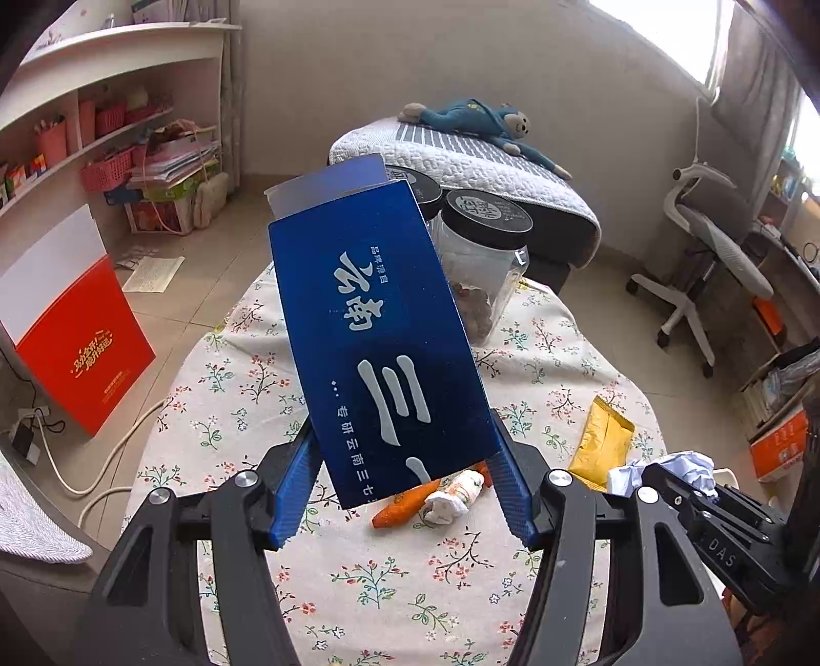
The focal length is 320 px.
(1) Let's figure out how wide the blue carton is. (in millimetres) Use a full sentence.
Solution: The physical width of the blue carton comes out to 53 mm.
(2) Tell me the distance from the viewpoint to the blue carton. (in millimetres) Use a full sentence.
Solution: The distance between the lens and the blue carton is 95 mm.
